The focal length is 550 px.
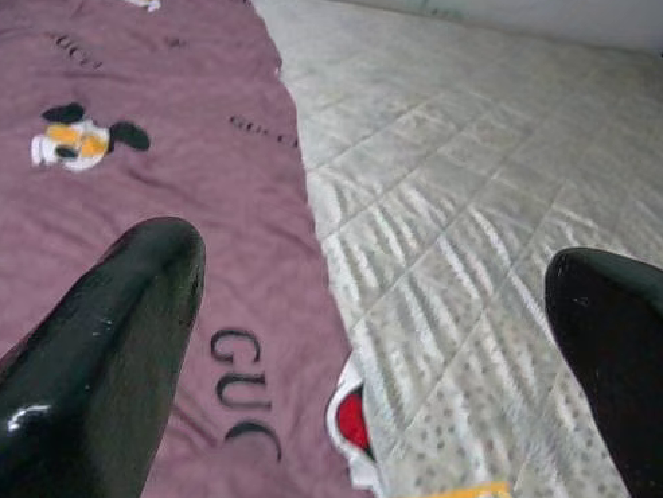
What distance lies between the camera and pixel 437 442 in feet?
1.504

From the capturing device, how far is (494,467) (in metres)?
0.452

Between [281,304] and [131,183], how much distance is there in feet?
0.732

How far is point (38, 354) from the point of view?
6.2cm

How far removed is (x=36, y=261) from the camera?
47.4 centimetres

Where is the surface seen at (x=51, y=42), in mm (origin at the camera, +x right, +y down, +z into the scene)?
(-393, -290, 754)

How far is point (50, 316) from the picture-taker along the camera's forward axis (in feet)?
0.228

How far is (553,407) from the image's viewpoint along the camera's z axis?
20.12 inches

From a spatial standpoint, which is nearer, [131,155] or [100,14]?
[131,155]

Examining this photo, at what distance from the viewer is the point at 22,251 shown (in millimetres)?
479

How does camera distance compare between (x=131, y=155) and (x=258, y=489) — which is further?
(x=131, y=155)

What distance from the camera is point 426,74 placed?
3.515 feet

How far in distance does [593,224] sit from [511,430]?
0.417 m

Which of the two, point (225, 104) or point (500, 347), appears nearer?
point (500, 347)

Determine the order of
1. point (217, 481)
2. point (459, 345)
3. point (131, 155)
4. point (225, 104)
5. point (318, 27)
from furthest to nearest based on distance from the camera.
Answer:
point (318, 27) → point (225, 104) → point (131, 155) → point (459, 345) → point (217, 481)

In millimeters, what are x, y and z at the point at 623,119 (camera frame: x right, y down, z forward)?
(627, -279, 1140)

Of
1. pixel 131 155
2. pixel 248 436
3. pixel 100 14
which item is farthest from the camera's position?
pixel 100 14

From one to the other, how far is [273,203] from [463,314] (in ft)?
0.778

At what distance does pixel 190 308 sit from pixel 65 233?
463 millimetres

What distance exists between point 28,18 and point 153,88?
9.50 inches

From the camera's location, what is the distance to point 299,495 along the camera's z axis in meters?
0.355

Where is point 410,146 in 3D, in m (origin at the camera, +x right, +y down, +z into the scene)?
(0.122, -0.160, 0.833)

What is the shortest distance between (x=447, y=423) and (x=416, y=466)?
5.3cm
